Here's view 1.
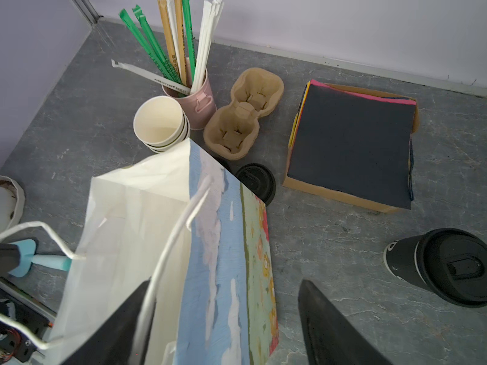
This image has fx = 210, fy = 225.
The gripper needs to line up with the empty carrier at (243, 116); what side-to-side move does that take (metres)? right 0.041 m
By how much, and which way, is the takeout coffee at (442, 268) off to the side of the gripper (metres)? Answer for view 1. right 0.269 m
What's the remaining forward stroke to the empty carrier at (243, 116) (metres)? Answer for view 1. 0.378 m
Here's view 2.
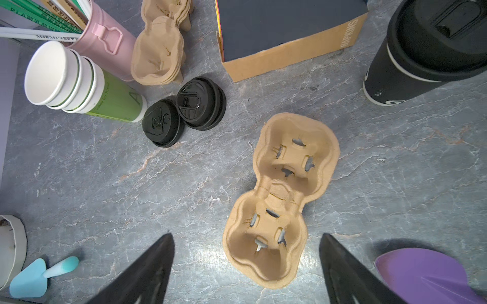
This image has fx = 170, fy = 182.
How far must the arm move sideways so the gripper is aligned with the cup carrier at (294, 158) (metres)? right 0.080 m
